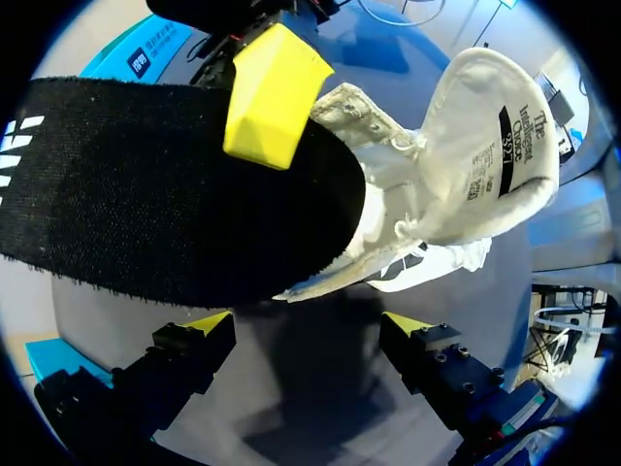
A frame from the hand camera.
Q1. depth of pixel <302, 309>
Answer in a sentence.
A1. Relative to the camera, pixel <302, 309> sits at a depth of 6.8in.

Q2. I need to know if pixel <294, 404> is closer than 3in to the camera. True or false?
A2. false

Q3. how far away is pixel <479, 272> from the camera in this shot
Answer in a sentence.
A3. The distance between the lens and pixel <479, 272> is 7.1in.

